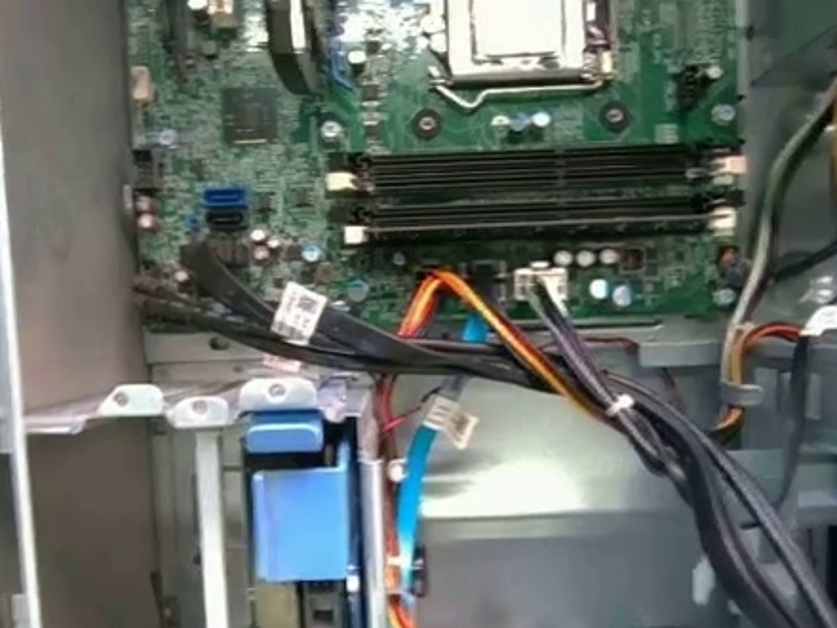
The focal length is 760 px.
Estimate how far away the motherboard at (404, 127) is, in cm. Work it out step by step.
True size: about 24.3 cm
Opposite edges: (134, 127), (739, 127)
Size in the image = 739 - 134 = 605 px
Depth = focal length * true size / size in the image = 760 * 24.3 / 605 = 30.5 cm
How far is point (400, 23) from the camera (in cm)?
29.9
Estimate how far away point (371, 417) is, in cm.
22.9
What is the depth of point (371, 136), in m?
0.30
